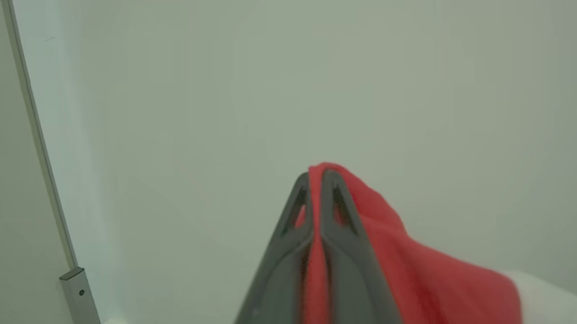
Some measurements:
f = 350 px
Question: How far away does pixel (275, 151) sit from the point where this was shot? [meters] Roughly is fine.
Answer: About 0.57 m.

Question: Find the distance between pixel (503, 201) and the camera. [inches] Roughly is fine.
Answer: About 17 in.

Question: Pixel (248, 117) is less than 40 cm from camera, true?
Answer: No.

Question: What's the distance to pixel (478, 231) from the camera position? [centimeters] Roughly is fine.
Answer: About 45 cm.

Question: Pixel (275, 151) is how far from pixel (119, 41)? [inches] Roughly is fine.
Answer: About 14 in.

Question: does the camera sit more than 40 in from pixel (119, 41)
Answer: No.

